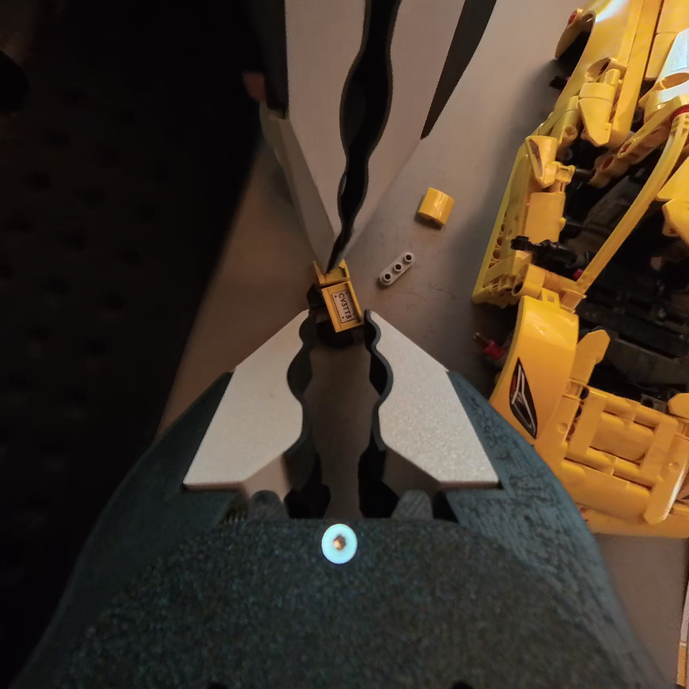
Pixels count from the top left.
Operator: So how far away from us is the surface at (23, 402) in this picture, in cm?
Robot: Close to 12.0 centimetres.
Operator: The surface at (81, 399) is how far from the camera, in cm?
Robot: That's 12.3 centimetres.
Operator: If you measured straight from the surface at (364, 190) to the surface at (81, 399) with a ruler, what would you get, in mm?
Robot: It comes to 147 millimetres.
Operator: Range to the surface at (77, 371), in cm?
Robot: 12.3 centimetres or so.
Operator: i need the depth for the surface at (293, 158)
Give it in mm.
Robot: I'd say 102 millimetres.
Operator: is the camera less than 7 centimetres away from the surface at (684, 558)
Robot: nope
